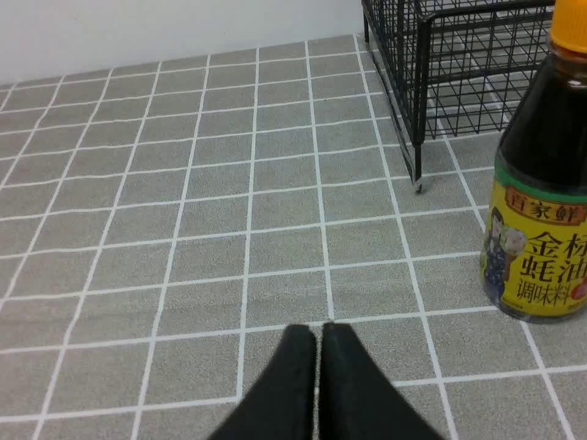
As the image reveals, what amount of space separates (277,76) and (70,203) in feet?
0.71

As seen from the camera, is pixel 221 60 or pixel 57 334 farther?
pixel 221 60

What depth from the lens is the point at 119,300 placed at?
319 mm

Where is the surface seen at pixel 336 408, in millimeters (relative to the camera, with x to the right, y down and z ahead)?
(7, 29, 85)

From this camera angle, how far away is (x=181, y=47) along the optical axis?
54.5cm

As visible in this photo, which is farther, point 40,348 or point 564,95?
point 40,348

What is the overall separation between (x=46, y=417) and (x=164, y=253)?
113 mm

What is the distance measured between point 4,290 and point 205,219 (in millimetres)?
125

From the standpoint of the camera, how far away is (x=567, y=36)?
0.645ft

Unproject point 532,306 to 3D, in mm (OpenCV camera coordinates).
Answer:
(117, 42, 267)

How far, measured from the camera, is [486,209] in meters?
0.34

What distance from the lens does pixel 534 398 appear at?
0.25 metres

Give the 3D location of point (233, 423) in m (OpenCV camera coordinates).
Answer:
(-0.008, 0.029, 0.077)

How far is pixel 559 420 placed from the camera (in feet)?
0.78

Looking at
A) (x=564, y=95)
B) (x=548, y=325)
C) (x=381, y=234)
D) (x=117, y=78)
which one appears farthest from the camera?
(x=117, y=78)

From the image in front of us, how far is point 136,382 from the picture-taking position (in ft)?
0.90

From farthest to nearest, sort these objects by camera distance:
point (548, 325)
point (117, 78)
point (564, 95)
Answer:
1. point (117, 78)
2. point (548, 325)
3. point (564, 95)

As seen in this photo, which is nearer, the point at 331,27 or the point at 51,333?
the point at 51,333

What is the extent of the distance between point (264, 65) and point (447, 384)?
14.34 inches

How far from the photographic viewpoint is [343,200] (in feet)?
1.20

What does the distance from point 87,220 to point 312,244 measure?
0.16 metres

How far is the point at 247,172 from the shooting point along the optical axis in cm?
40.1

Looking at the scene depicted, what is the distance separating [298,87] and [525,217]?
29.1cm
